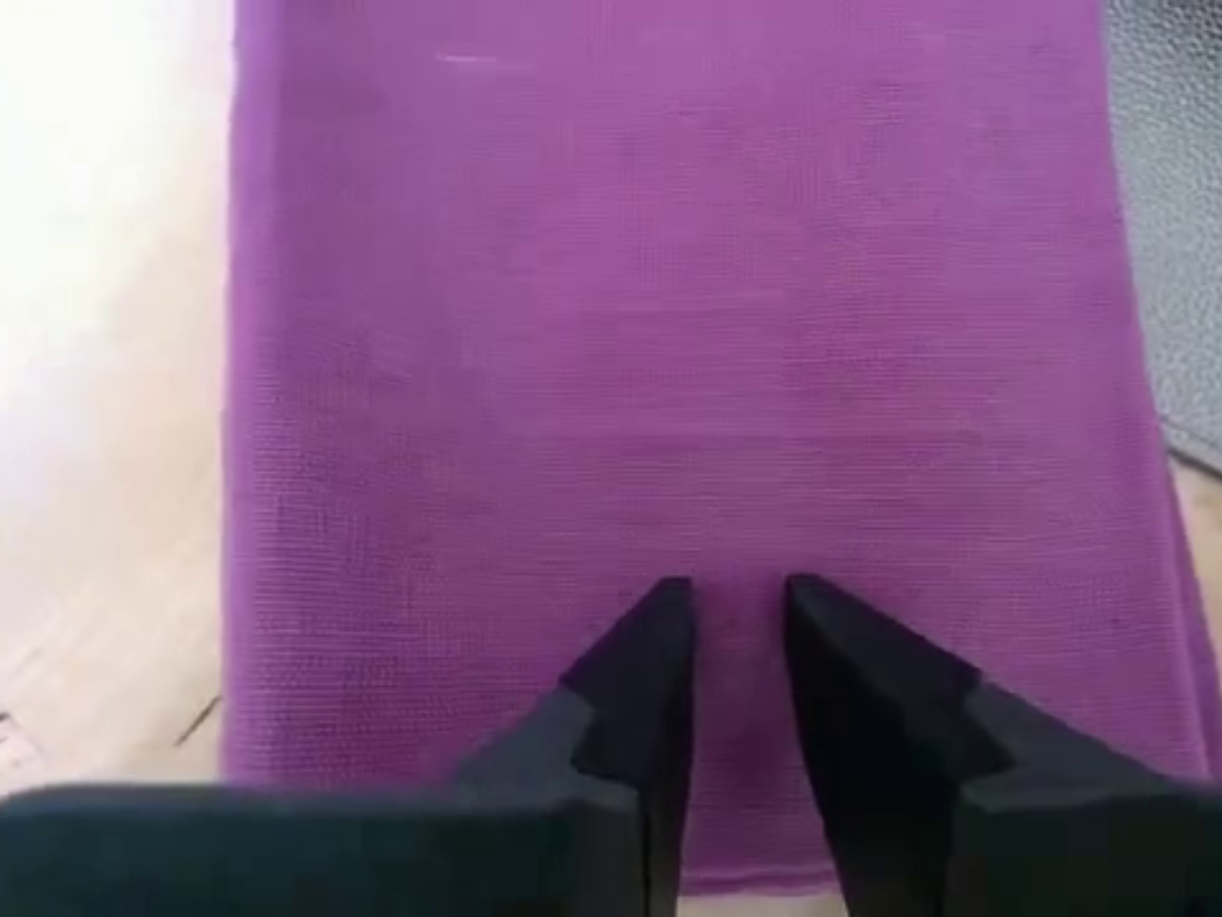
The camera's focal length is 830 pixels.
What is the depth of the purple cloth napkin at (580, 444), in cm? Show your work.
True span ≈ 13.4 cm
Edge pixels: (227, 444), (1162, 444)
Apparent span = 1162 - 227 = 935 px
Depth = focal length * true span / apparent span = 830 * 13.4 / 935 = 11.9 cm
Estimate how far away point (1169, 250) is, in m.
0.124
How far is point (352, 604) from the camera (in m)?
0.110
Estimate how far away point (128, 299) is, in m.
0.122
